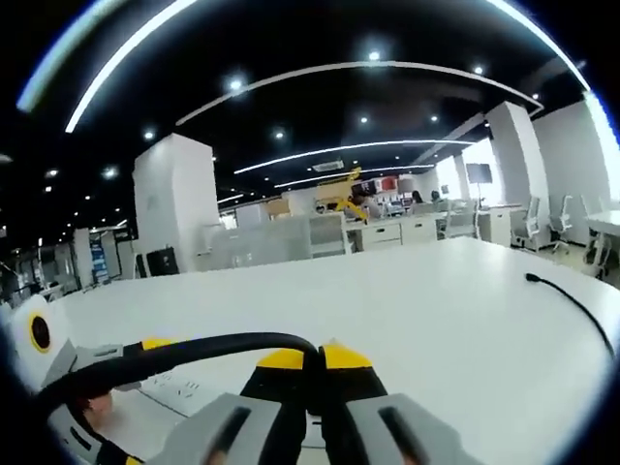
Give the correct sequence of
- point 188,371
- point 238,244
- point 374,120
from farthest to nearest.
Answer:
point 374,120 → point 238,244 → point 188,371

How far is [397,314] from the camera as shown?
0.839 ft

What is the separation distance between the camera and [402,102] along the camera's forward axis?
2.812 m

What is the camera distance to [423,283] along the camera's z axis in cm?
33.7

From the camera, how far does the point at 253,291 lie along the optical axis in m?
0.464

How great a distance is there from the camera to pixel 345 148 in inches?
193.23

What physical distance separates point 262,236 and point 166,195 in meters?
2.358

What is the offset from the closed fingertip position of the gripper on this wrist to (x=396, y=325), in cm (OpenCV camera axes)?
(9.4, 4.5, 9.9)

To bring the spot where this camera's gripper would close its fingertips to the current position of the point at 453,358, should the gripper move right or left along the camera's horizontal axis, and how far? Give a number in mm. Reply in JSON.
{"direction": "right", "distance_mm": 124}

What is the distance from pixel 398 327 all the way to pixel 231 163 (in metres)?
5.281

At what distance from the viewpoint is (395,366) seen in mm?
157

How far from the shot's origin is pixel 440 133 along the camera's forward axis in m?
4.021

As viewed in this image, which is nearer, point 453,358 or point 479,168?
point 453,358

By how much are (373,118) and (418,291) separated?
14.188 ft

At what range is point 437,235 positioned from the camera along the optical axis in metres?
2.050

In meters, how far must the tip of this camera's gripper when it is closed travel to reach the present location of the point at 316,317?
0.174

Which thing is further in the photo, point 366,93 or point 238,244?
point 366,93

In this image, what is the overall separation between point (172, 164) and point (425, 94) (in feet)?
13.758

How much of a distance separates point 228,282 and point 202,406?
19.42 inches

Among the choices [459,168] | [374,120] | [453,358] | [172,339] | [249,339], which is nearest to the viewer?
[249,339]

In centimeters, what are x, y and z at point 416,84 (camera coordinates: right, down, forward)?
(166.5, -259.7, 220.0)

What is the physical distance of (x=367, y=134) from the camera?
4.207 meters

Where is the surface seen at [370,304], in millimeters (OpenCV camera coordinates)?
(91, 92, 303)

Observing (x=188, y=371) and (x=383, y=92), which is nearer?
(x=188, y=371)

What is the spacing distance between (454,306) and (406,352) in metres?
0.120

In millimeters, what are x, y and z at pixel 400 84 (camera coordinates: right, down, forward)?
(1400, -2567, 2271)

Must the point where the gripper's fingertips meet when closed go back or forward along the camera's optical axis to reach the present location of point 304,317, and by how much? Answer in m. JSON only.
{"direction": "forward", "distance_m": 0.171}
